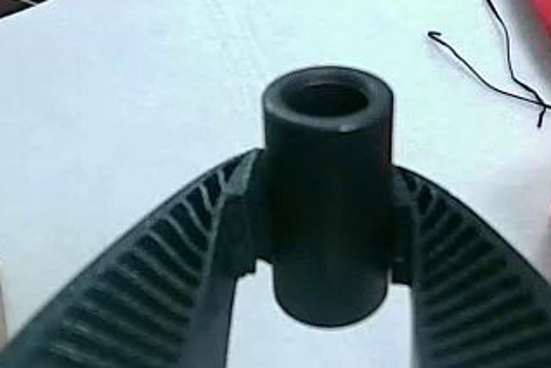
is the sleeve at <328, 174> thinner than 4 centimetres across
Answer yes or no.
Yes
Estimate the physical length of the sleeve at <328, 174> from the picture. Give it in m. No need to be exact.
0.05 metres
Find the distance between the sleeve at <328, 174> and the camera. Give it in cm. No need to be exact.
12 centimetres
